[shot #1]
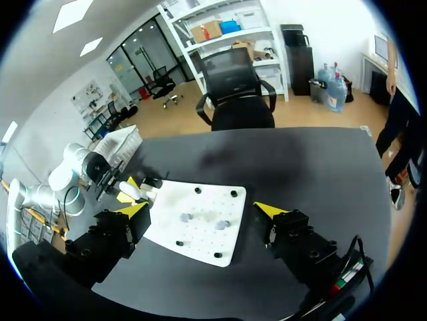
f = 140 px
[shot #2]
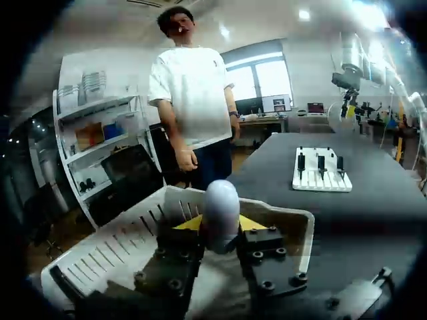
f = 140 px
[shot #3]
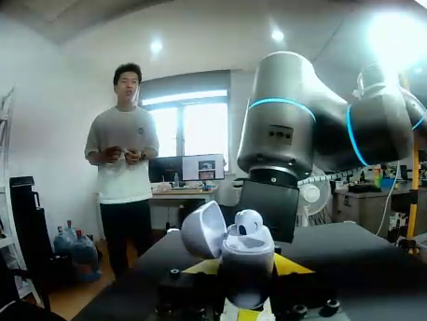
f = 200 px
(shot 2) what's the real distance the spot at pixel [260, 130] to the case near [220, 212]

3.141 metres.

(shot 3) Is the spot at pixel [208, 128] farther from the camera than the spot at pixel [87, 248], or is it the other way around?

The spot at pixel [208, 128].

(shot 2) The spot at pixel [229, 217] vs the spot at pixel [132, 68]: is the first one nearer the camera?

Yes.

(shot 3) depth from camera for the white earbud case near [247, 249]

0.082 metres.

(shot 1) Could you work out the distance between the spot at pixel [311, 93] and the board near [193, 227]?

1.994 metres.

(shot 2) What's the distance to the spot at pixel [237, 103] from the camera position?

2.732 metres.

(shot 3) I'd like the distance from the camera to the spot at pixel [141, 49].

2.230 metres.

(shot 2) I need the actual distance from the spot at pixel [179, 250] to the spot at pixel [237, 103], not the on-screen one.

2.989 metres.

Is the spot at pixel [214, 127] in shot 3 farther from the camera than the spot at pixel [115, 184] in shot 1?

Yes.

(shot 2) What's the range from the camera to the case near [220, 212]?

0.078 metres.

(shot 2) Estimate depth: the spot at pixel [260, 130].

2.986 metres.

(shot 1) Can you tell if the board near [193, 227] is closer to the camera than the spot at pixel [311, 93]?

Yes.

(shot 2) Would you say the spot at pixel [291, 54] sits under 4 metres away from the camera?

Yes.

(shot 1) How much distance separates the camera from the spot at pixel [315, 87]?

1.191 metres.

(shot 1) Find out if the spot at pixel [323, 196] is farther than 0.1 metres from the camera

Yes.

